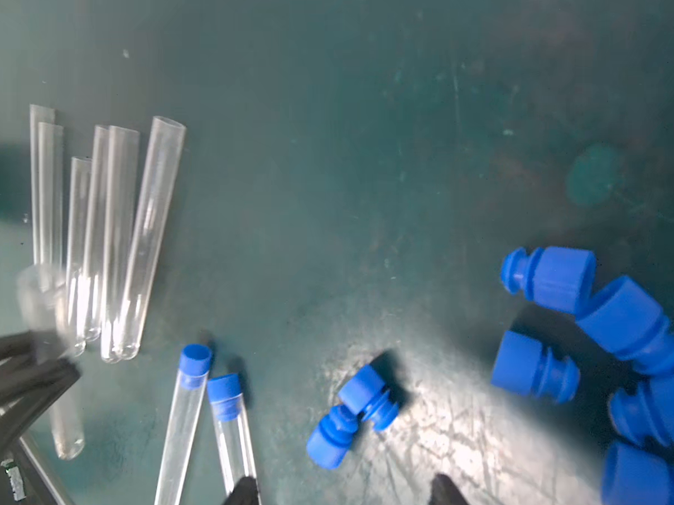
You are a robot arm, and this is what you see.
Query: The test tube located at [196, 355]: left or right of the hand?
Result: Left, that's it.
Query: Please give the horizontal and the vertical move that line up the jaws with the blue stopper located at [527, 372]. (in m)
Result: About 0.052 meters to the right and 0.021 meters up.
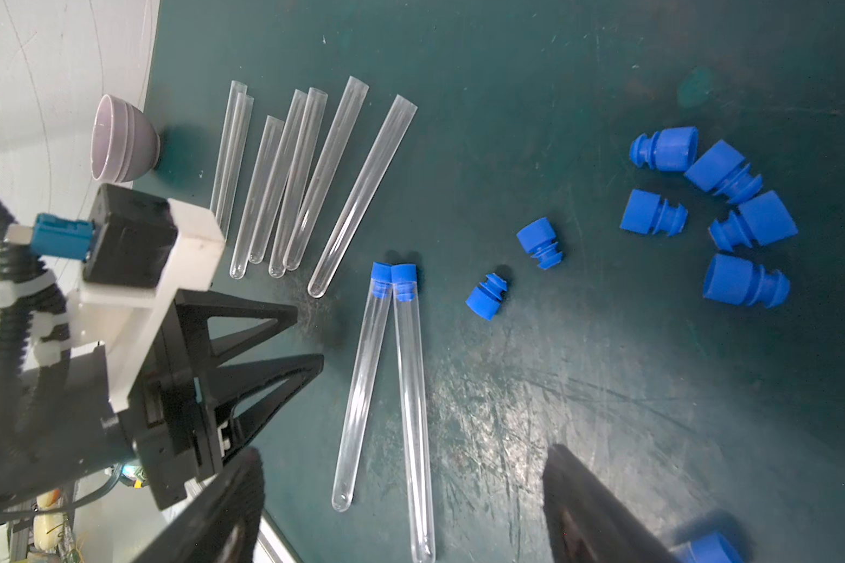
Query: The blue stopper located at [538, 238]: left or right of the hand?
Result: Right, that's it.
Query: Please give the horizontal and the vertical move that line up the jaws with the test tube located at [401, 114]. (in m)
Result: About 0.001 meters to the right and 0.060 meters up.
